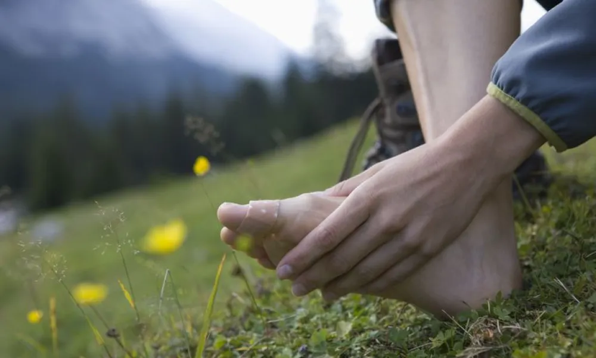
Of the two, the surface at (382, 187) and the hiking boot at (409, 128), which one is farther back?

The hiking boot at (409, 128)

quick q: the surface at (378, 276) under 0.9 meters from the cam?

Yes

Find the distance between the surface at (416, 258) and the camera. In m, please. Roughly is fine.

Approximately 0.53 meters

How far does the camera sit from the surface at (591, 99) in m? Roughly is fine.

Approximately 0.50 meters

